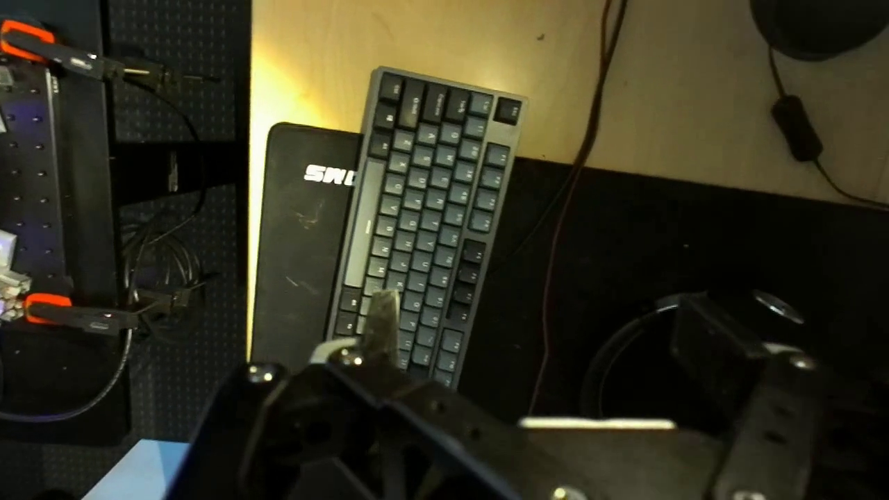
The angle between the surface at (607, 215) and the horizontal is 0°.
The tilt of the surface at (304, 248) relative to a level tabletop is 1°.
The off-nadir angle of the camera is 13°.
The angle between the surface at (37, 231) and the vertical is 88°.
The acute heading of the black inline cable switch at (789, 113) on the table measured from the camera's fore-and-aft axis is 33°.
